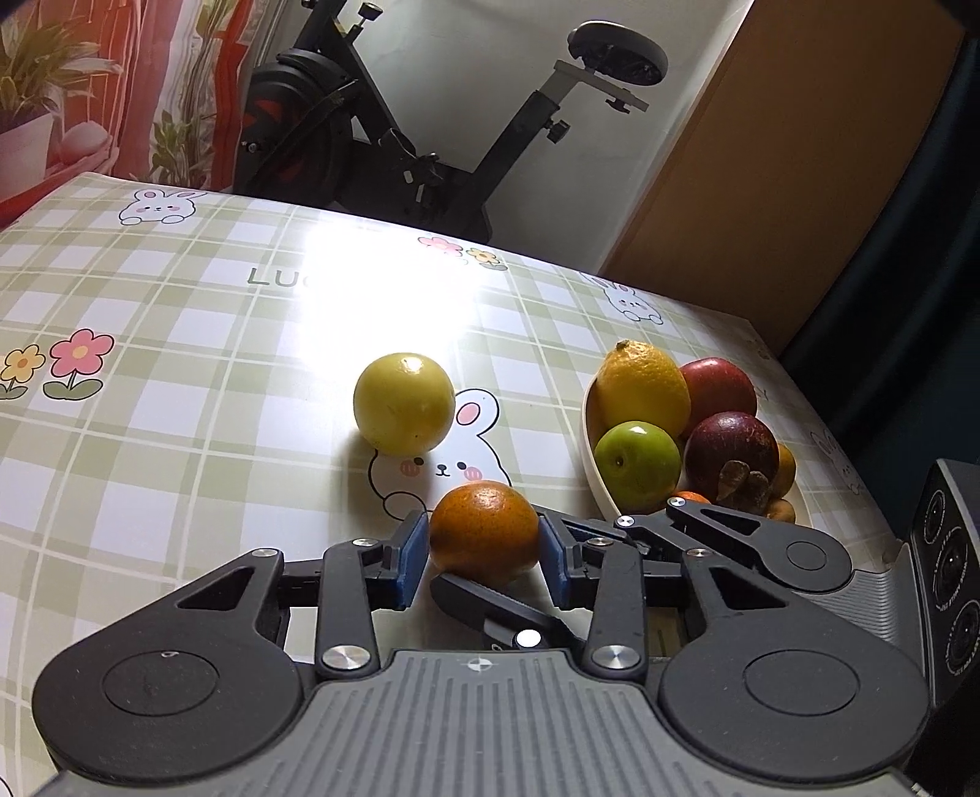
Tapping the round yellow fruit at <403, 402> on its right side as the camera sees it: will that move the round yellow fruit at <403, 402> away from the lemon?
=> yes
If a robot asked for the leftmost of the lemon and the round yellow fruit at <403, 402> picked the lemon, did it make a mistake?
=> yes
